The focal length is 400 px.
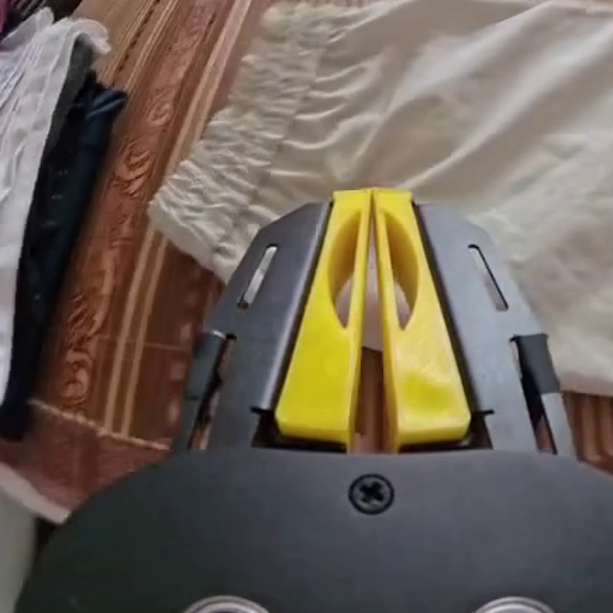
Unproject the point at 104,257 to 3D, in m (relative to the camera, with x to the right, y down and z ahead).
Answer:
(-0.305, -0.059, 0.570)

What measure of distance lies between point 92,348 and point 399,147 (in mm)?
488

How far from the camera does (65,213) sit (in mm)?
561

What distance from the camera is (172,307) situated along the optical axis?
0.51m

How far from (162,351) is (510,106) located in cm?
52.9

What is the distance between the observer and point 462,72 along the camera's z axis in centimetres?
42.6

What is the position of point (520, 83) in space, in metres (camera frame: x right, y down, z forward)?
(0.271, -0.272, 0.400)

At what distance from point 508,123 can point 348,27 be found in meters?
0.27

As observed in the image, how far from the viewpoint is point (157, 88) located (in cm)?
67.8

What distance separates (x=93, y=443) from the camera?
0.49m

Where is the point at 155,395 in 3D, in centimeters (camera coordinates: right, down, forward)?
(-18.4, 11.4, 48.3)

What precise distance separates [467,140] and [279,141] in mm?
226

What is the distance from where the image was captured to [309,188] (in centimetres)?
43.5

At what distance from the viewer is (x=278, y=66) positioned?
1.547 ft

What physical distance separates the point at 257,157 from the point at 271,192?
5.2 cm

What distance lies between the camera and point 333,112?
449 millimetres

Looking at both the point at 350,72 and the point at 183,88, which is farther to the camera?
the point at 183,88

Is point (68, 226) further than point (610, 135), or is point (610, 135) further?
point (68, 226)

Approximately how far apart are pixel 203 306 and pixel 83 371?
0.21m

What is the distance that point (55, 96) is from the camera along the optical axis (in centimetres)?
49.1

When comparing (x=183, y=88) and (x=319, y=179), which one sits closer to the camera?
(x=319, y=179)
